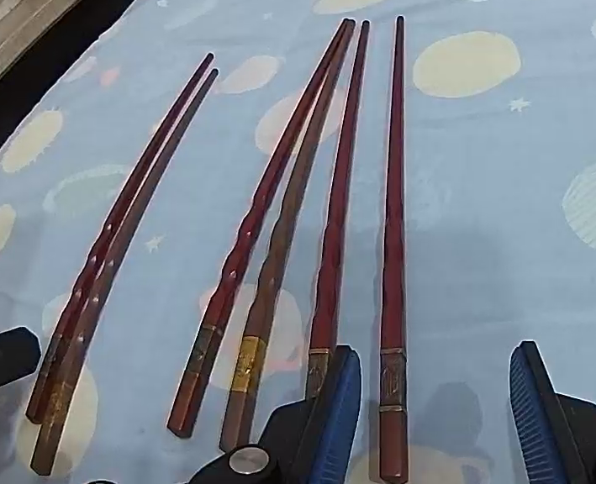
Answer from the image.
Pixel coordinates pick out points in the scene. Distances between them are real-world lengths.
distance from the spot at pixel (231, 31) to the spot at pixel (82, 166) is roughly 5.4 inches
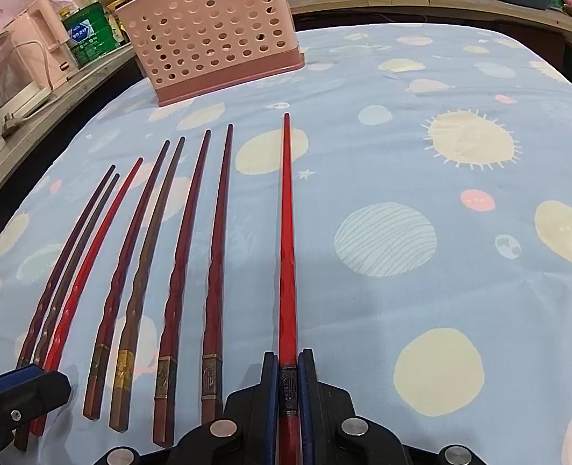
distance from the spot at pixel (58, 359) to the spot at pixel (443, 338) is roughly 8.2 inches
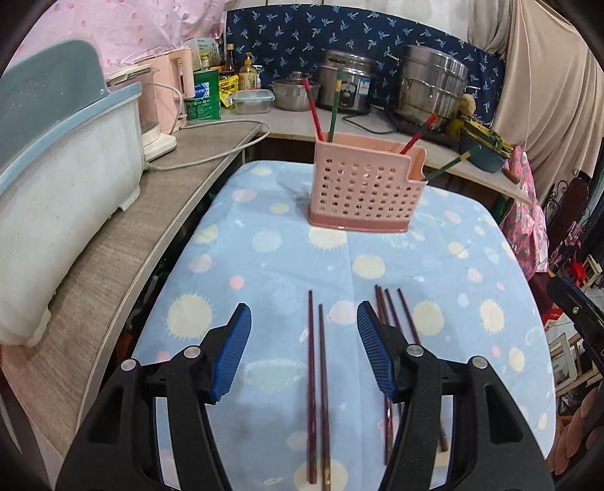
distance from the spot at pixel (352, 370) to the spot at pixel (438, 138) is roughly 34.4 inches
